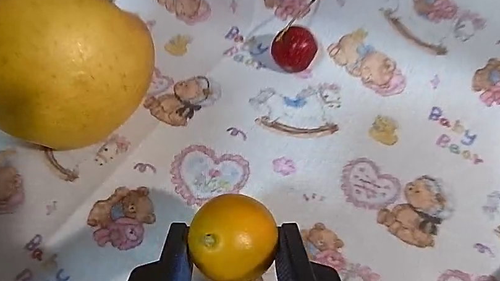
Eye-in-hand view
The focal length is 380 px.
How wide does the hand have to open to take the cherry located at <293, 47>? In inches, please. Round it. Around 1 in.
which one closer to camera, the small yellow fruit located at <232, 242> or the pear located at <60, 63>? The small yellow fruit.
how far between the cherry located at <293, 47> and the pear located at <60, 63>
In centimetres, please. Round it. Around 12 cm.
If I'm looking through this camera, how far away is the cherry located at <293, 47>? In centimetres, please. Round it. Around 19 cm.
